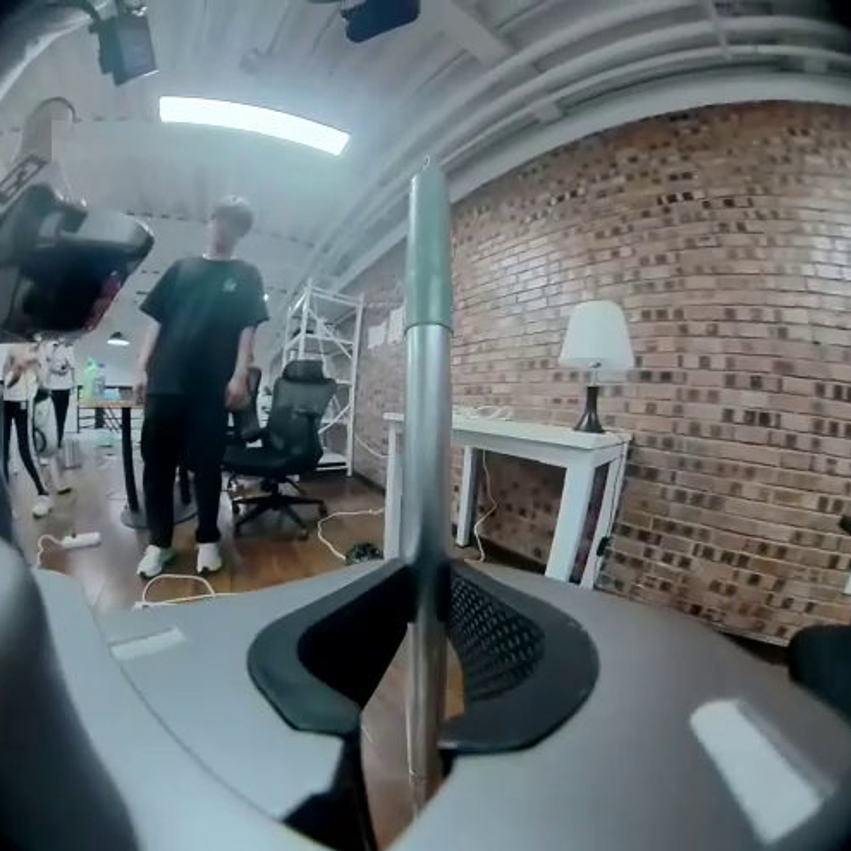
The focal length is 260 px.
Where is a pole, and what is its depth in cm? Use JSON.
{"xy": [428, 289], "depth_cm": 10.0}
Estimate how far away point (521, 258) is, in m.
1.195
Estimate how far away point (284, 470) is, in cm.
131.8
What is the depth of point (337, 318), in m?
3.053
